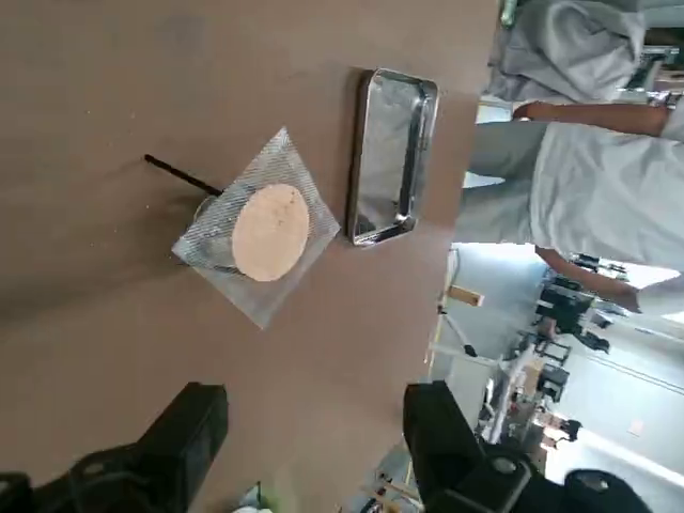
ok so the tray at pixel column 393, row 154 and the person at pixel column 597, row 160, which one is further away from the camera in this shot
The person
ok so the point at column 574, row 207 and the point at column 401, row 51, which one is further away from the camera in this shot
The point at column 574, row 207
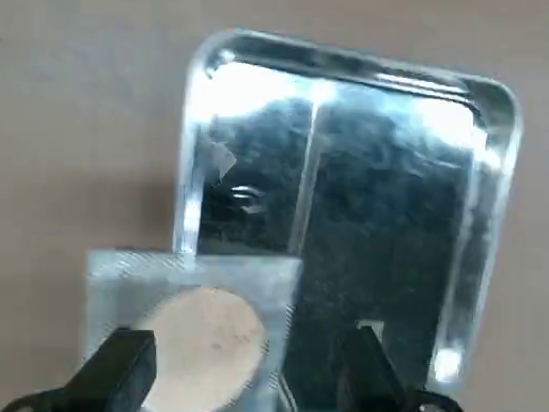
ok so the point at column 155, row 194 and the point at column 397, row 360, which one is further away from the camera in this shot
The point at column 397, row 360
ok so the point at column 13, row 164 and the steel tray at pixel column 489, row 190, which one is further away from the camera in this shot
The steel tray at pixel column 489, row 190
